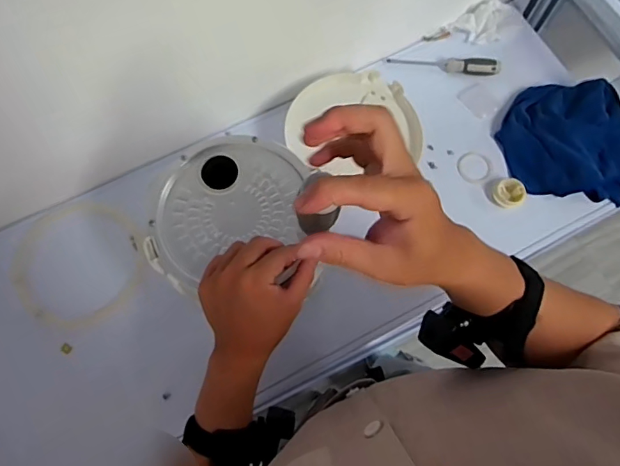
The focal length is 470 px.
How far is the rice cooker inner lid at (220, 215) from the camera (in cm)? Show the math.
Endpoints: (145, 238), (303, 237)
Physical size ≈ 17.6 cm
Apparent size = √((303 - 145)² + (238 - 237)²) = 158 px
Distance from the camera = focal length · physical size / apparent size = 470 · 17.6 / 158 = 52.4 cm
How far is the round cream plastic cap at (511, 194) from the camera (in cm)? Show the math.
Endpoints: (491, 193), (526, 193)
Physical size ≈ 5.5 cm
Apparent size = 526 - 491 = 35 px
Distance from the camera = focal length · physical size / apparent size = 470 · 5.5 / 35 = 73.9 cm
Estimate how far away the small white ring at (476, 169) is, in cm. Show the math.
Endpoints: (456, 167), (492, 167)
Physical size ≈ 5.7 cm
Apparent size = 492 - 456 = 36 px
Distance from the camera = focal length · physical size / apparent size = 470 · 5.7 / 36 = 74.4 cm
